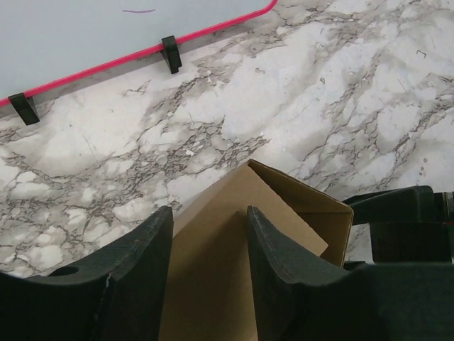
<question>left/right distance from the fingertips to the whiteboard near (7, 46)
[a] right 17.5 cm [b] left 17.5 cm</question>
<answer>[b]</answer>
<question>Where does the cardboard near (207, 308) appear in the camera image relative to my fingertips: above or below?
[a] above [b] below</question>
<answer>[b]</answer>
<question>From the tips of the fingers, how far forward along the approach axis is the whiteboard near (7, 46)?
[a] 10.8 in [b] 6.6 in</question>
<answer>[b]</answer>
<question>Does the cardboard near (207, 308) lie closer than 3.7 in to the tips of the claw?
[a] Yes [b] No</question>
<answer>[a]</answer>
